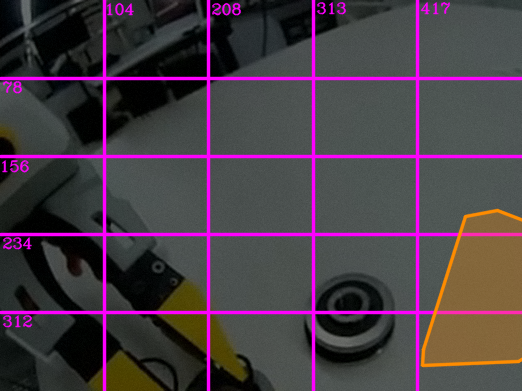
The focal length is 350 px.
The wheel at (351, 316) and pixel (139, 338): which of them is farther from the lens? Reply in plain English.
Of the pair the wheel at (351, 316) and pixel (139, 338), the one farther out is pixel (139, 338).
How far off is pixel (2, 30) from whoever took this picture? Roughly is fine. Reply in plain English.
From the lens, pixel (2, 30) is about 404 cm away.
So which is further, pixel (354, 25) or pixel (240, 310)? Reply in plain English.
Depth comparison of pixel (354, 25) and pixel (240, 310): the farther is pixel (354, 25).
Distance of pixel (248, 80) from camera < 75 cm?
yes
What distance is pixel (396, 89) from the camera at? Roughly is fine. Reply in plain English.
Looking through the camera, pixel (396, 89) is about 37 cm away.
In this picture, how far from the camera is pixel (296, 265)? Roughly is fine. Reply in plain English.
The range from the camera to pixel (296, 265) is 20 cm.
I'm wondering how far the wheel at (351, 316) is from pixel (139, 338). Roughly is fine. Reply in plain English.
A straight line from pixel (139, 338) to the wheel at (351, 316) would be 13 cm long.
